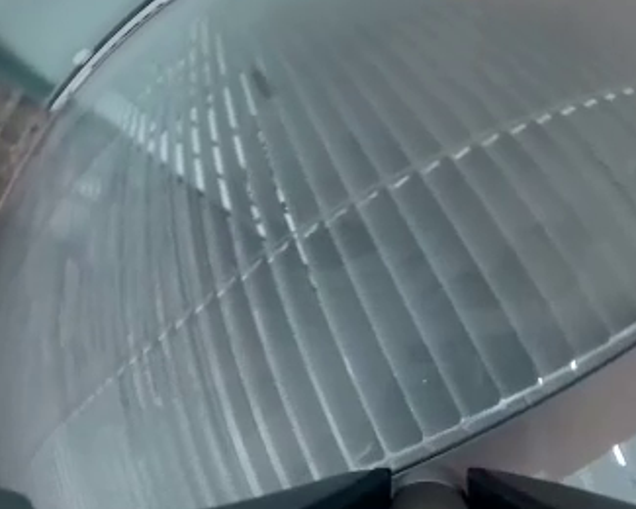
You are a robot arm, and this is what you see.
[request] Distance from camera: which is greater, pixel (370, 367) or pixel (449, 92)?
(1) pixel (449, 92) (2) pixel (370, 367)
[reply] (1)
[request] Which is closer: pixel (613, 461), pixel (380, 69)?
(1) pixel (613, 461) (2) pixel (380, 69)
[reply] (1)
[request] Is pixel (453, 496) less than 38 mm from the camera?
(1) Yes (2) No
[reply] (2)
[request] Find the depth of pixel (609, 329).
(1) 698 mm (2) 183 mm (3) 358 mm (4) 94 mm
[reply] (4)
